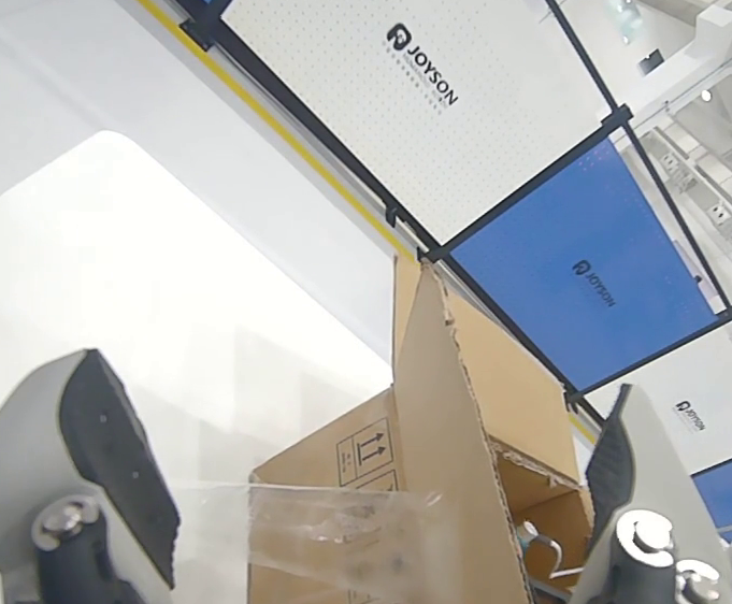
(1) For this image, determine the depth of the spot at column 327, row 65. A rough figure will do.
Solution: 2.4 m
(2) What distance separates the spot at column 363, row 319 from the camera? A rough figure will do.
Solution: 2.1 m
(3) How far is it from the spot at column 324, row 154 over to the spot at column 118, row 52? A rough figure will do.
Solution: 1.1 m
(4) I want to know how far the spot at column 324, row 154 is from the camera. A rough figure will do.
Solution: 2.7 m
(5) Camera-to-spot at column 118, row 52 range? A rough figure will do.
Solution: 1.9 m
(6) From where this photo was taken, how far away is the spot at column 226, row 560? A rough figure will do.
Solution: 0.4 m
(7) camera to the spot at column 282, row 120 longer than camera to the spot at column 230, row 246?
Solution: yep
